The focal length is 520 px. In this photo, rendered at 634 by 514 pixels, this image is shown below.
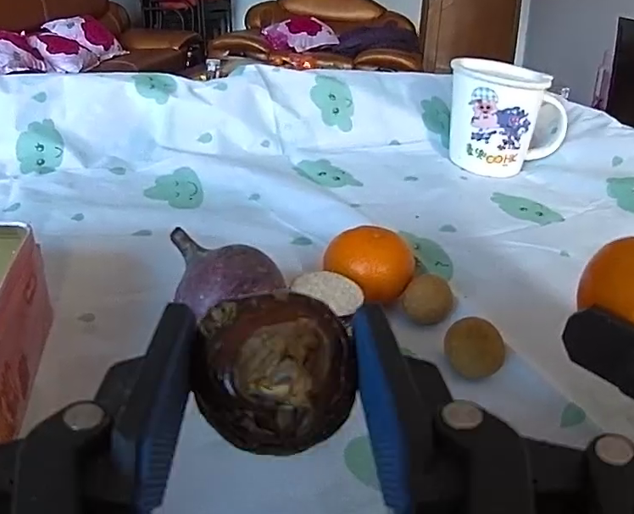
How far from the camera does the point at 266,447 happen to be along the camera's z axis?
109mm

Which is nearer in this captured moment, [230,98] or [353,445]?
[353,445]

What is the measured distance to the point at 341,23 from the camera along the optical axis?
12.229ft

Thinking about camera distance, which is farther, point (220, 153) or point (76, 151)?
point (220, 153)

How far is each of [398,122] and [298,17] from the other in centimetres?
362.8

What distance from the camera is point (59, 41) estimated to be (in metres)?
2.443

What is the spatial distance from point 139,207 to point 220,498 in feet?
0.775

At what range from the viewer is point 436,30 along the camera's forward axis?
4.079 meters

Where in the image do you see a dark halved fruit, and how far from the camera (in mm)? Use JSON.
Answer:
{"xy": [274, 384], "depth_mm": 104}

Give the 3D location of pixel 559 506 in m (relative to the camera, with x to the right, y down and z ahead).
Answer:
(0.040, 0.042, 0.071)

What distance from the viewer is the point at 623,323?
0.418 ft

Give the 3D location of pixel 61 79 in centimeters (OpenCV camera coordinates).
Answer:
(-23.6, -16.0, 41.6)

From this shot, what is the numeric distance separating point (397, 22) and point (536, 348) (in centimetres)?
394.8

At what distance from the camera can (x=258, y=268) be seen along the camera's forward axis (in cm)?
21.3

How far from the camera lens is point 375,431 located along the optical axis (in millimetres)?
94

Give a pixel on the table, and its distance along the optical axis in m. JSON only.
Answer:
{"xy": [203, 150], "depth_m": 0.444}

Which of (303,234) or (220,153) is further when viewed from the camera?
(220,153)

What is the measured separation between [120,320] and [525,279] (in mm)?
233

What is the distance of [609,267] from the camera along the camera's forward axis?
137 mm
